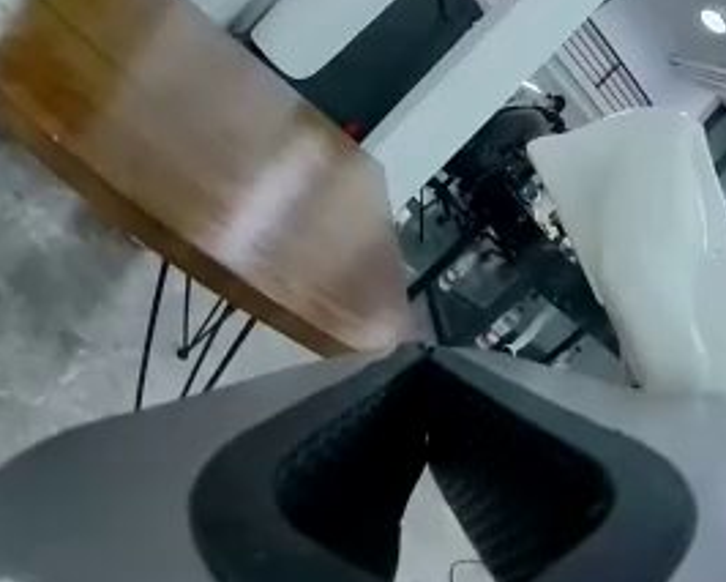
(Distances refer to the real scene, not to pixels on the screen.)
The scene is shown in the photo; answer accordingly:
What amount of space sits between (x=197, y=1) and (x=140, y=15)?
36.38 inches

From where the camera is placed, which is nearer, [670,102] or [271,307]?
[271,307]

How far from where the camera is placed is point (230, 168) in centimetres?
43.6

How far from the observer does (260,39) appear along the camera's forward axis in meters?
1.47

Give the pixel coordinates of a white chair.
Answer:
(702, 263)

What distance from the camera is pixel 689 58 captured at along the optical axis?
5.23 meters

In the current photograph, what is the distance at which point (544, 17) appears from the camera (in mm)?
967

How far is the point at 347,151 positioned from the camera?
77.0cm

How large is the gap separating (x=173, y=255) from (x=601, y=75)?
24.321ft

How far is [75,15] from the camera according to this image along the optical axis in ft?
1.17

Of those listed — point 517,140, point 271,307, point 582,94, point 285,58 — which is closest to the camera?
point 271,307

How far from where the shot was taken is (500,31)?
1004 mm

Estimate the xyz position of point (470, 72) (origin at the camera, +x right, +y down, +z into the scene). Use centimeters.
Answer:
(32.1, -65.0, 108.6)

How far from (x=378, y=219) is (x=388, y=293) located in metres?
0.18

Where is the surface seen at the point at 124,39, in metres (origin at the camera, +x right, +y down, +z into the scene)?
(-0.307, -0.280, 0.412)

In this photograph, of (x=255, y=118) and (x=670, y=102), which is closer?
(x=255, y=118)

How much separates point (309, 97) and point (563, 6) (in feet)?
3.37

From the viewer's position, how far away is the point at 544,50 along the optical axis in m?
1.03
